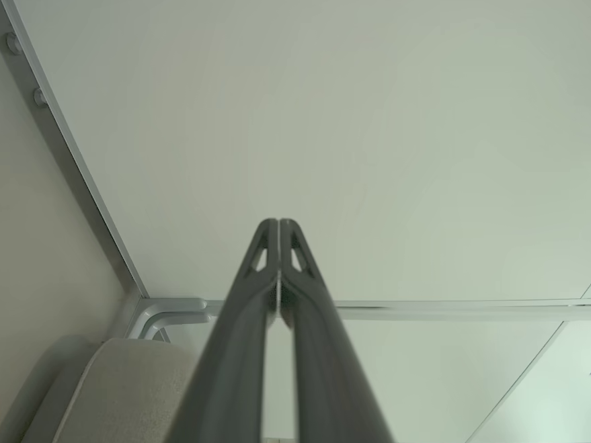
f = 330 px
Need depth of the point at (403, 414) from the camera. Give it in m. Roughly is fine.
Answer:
1.26 m
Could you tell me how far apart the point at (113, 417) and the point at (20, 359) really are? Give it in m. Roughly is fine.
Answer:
0.20 m
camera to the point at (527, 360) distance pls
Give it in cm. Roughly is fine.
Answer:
102 cm
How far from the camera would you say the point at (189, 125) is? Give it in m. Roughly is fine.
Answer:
0.56 m
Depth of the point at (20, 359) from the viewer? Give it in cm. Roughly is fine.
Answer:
53 cm
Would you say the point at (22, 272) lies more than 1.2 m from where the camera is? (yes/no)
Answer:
no
